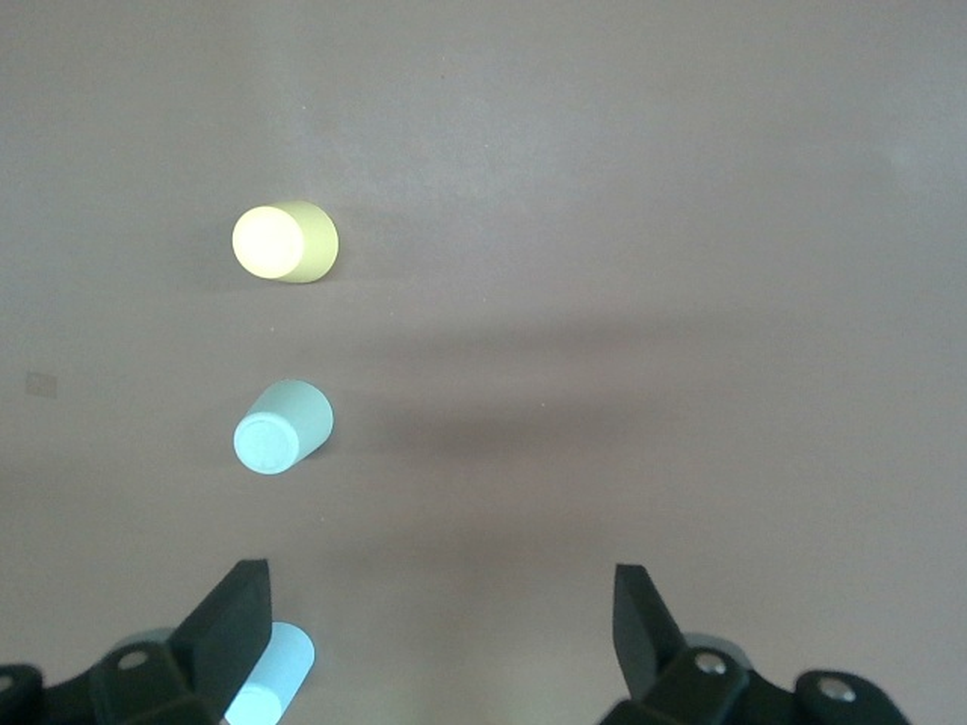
the blue cup seen at column 287, row 423 longest dimension = 99 millimeters
the yellow cup seen at column 287, row 240 / the blue cup seen at column 287, row 423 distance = 153 millimeters
grip width for the blue cup seen at column 287, row 423 = 65 millimeters
the yellow cup seen at column 287, row 240 depth (from camera) = 462 millimeters
the yellow cup seen at column 287, row 240 width, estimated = 63 millimeters
the blue cup seen at column 287, row 423 camera distance = 497 millimeters
